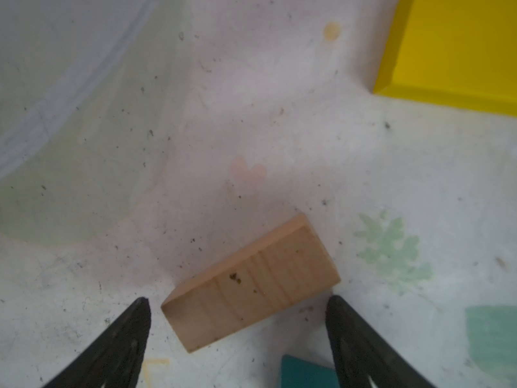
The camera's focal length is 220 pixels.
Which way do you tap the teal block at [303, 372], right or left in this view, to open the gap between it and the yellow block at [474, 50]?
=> left
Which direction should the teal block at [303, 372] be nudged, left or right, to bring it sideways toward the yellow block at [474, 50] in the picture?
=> right
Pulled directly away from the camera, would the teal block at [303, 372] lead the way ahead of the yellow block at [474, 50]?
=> yes
